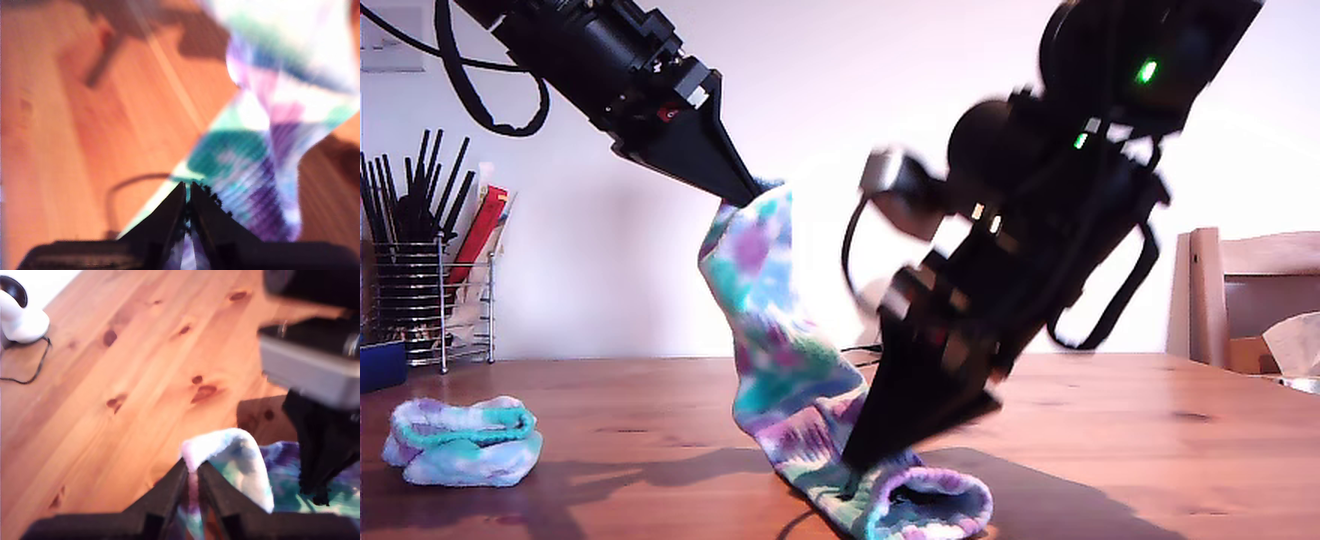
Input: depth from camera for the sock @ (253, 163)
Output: Approx. 14.5cm
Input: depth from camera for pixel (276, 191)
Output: Approx. 13.8cm
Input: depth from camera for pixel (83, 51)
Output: Approx. 23.5cm
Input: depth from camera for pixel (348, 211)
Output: Approx. 12.5cm
